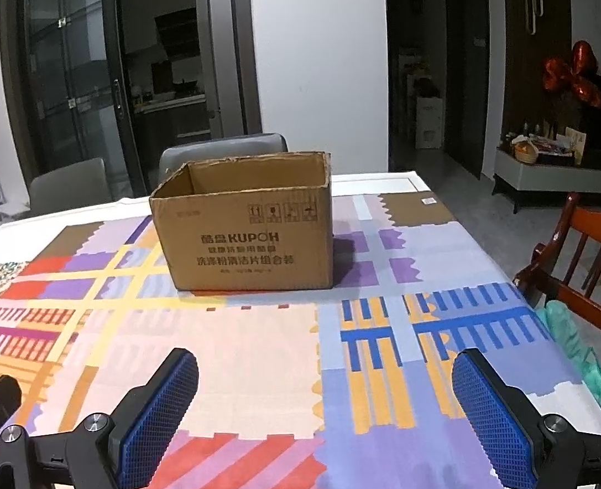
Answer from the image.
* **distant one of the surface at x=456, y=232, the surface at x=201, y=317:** the surface at x=456, y=232
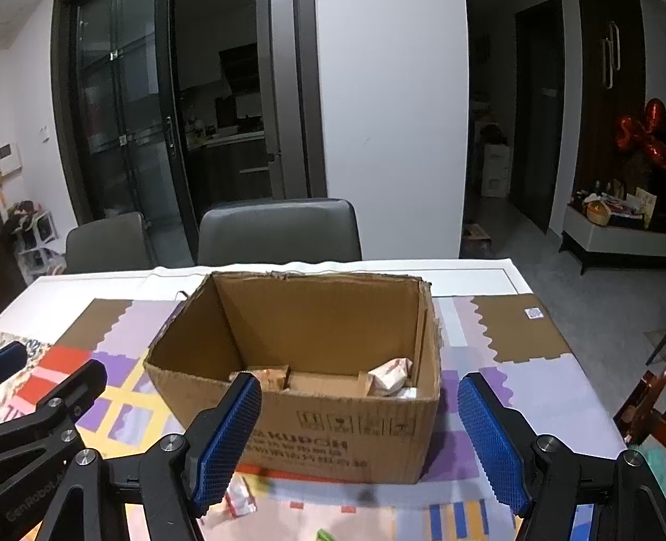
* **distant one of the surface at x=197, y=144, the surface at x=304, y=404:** the surface at x=197, y=144
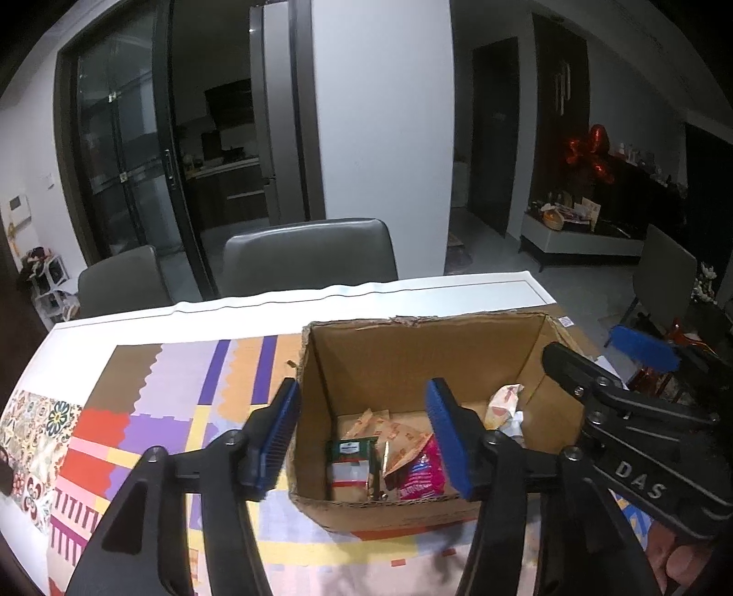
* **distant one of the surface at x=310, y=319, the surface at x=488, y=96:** the surface at x=488, y=96
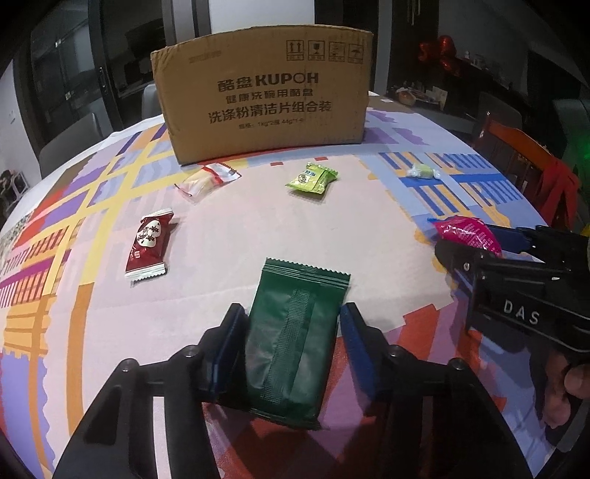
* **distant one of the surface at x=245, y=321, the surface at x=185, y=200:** the surface at x=185, y=200
